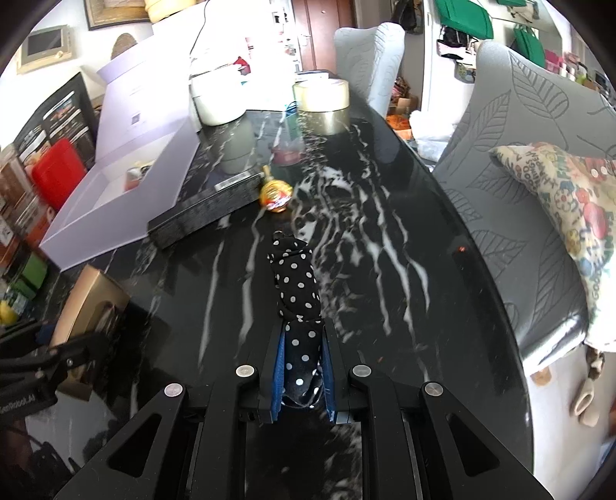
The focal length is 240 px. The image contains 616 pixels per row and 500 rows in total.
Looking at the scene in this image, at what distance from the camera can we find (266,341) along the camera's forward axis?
0.137 metres

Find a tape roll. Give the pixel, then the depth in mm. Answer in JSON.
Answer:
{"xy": [321, 96], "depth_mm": 338}

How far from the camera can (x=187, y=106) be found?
0.296 metres

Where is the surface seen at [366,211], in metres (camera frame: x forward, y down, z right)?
(0.193, -0.043, 0.054)

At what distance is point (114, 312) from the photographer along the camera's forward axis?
0.445 feet

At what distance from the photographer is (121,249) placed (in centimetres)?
21.0

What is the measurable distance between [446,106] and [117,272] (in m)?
2.204

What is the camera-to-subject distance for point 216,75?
0.994 feet

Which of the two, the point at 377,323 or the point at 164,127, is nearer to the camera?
the point at 377,323

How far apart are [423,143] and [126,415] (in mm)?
1935

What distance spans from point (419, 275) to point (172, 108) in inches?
16.99

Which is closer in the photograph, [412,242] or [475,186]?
[412,242]

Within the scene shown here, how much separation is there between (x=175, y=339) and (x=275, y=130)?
0.321m

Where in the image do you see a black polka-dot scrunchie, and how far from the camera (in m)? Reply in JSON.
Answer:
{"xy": [294, 284], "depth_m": 0.121}

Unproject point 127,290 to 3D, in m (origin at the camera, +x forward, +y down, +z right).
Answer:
(0.174, 0.026, -0.163)

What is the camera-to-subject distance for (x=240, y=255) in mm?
180

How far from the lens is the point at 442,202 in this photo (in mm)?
192

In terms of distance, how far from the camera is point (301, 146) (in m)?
0.278

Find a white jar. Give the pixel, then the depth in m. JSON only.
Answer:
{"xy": [217, 99], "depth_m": 0.341}
